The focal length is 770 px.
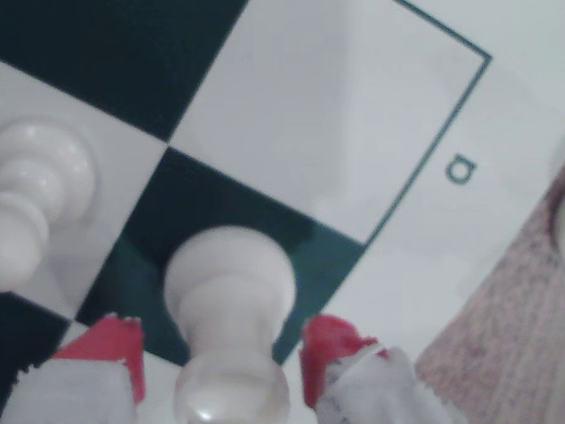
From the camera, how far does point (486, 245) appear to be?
0.408 feet

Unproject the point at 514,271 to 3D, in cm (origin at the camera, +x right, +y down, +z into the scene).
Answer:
(4.1, 1.1, 12.9)

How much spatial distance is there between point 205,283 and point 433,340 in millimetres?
45

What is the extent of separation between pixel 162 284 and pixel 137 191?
0.017 meters

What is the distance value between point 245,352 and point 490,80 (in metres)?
0.055

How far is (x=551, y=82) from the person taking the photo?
11.3 cm

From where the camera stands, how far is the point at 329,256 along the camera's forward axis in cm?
12.3

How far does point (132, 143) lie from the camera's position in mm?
113

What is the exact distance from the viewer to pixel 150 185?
116 mm

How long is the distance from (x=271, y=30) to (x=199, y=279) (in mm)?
38

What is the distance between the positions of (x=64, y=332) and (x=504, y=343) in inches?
3.14

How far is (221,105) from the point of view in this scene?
0.111 meters

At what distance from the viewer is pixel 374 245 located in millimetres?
123

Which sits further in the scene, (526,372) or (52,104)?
(526,372)

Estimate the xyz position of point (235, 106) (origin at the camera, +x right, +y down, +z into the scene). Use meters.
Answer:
(-0.007, -0.015, 0.111)

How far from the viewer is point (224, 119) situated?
0.112m

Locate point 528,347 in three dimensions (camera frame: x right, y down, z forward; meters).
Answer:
(0.047, 0.026, 0.137)

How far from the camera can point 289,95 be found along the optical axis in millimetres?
111

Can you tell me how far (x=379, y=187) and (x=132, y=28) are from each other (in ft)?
0.147
